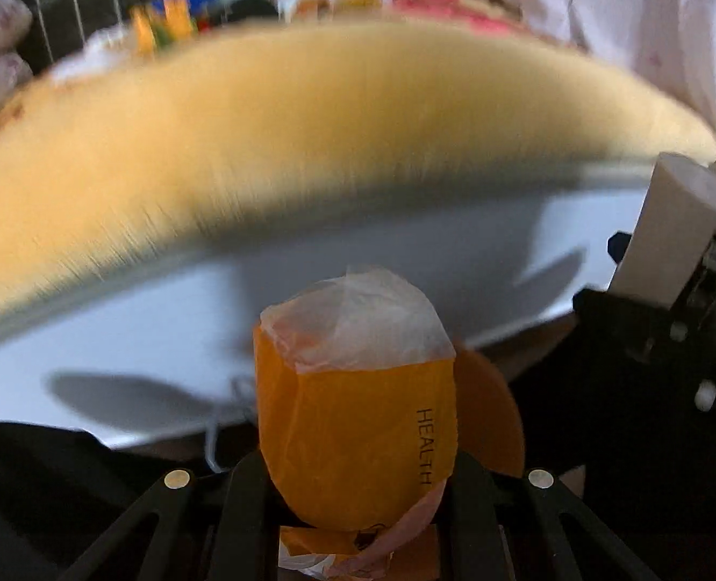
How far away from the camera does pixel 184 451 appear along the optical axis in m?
0.360

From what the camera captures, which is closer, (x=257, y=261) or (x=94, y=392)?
(x=257, y=261)

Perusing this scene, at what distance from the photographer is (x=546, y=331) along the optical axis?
528 mm

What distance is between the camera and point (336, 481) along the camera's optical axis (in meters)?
0.068

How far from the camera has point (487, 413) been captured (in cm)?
29.6

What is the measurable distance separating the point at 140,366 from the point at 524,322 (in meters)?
0.524

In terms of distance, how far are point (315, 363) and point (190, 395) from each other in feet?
0.967

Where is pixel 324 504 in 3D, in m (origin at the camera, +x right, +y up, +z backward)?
(-0.008, -0.052, -0.068)

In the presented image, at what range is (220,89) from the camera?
12.0cm

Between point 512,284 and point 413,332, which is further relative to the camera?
point 512,284

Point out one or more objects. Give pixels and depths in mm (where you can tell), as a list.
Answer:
- blanket (305, 140)
- orange bag (353, 419): 71 mm

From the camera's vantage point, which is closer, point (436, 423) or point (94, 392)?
point (436, 423)

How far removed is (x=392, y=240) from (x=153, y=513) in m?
0.212

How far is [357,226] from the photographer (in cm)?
21.3

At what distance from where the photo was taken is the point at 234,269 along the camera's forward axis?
199 mm

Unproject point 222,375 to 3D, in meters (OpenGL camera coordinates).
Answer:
(-0.131, -0.080, -0.293)

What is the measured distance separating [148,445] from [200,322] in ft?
1.000

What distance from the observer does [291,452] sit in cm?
7.1
